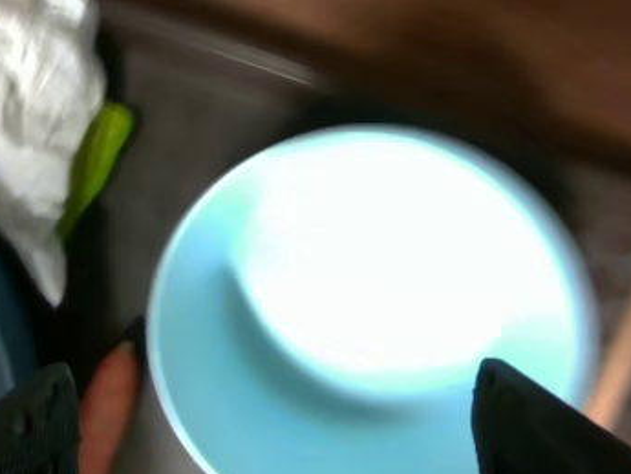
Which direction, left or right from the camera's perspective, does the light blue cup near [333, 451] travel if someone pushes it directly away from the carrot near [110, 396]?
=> right
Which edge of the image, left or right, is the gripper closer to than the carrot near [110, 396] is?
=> right
